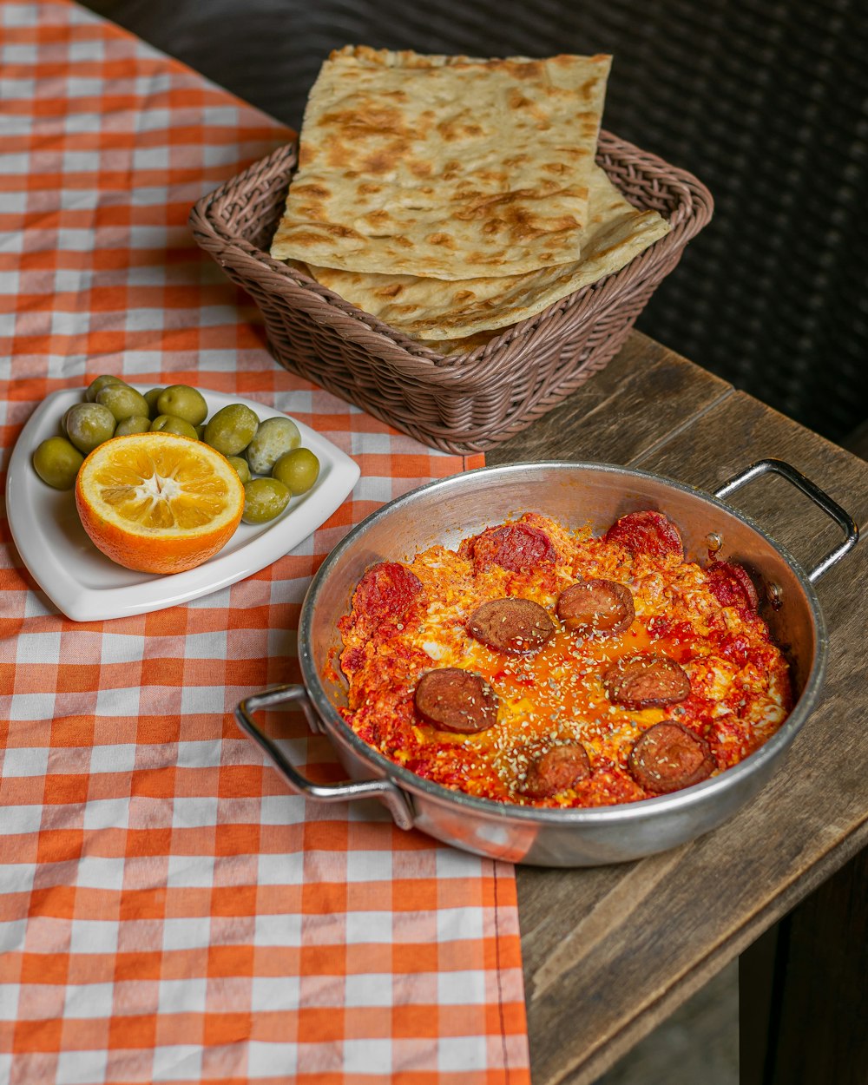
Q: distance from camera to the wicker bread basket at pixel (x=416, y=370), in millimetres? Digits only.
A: 785
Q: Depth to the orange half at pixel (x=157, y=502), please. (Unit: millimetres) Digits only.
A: 764
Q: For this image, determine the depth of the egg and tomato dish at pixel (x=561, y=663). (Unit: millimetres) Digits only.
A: 734
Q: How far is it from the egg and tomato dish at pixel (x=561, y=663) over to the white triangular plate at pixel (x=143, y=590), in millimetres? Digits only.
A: 195
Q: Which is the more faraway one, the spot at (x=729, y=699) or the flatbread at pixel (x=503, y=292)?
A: flatbread at pixel (x=503, y=292)
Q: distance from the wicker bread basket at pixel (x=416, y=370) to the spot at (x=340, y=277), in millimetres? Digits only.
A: 90
